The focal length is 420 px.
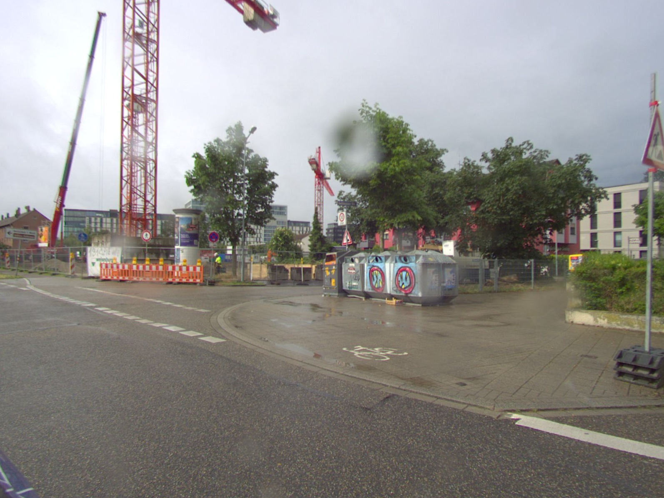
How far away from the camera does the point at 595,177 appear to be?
20.2m

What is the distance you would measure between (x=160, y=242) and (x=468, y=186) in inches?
842

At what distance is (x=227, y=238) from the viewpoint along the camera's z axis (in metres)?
25.4

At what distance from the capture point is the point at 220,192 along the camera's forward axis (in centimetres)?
2385

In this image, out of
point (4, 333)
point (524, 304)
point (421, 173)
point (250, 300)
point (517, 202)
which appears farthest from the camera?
point (517, 202)

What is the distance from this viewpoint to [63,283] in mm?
23009

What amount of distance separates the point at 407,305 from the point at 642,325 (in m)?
5.80

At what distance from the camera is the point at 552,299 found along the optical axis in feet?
46.5

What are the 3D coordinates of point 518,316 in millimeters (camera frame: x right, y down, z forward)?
(4243, 1506, 9617)

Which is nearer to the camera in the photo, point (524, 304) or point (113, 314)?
point (113, 314)

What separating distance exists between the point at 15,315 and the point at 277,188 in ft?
57.9

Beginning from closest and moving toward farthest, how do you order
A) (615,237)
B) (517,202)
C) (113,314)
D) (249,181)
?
(113,314) → (517,202) → (249,181) → (615,237)

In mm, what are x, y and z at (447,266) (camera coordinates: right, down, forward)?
(3403, 504, 12427)

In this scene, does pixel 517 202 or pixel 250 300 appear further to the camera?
pixel 517 202

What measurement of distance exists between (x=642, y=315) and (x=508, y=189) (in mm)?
13165

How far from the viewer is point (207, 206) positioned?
76.9ft

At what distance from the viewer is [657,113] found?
4.94 meters

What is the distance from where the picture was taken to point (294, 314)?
1045cm

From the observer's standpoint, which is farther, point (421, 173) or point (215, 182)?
point (215, 182)

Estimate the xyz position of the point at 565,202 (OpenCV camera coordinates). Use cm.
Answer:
(1092, -212, 1984)

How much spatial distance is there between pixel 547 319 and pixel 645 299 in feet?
5.88

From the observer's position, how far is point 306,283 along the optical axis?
2777 centimetres

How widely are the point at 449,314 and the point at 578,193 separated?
12744mm
